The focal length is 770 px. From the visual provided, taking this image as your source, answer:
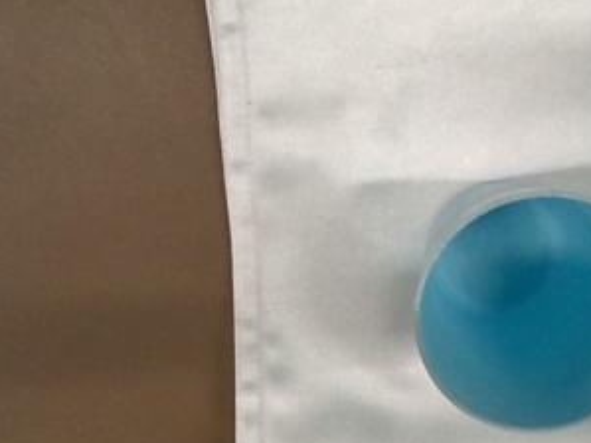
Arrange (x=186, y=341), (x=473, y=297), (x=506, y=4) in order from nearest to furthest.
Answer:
(x=506, y=4) < (x=473, y=297) < (x=186, y=341)

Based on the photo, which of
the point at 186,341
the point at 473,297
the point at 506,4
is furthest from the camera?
the point at 186,341

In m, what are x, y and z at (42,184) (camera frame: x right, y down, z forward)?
(-0.099, -0.014, 0.318)

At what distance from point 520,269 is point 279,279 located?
97 millimetres

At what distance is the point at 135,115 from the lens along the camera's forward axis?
0.310m

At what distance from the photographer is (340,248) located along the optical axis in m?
0.308

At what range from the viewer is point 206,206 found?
1.029 ft

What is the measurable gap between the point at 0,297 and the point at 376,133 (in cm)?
16.7

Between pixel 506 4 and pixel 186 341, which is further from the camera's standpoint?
pixel 186 341

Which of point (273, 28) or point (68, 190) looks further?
point (68, 190)

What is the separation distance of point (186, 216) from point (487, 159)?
12.2cm

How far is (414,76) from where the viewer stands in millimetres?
293

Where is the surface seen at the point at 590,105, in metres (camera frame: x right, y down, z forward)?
(0.115, -0.045, 0.288)

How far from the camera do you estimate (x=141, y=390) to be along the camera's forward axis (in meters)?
0.331

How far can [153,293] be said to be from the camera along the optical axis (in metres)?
0.322

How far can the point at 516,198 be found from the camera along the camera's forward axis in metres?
0.294

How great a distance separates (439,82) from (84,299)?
168 mm

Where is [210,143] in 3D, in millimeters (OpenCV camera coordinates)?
(-33, -31, 309)

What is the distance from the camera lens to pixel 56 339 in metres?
0.330

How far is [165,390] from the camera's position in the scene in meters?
0.330

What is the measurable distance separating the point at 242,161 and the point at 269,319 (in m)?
0.065

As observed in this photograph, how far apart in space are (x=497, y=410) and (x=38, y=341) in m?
0.194
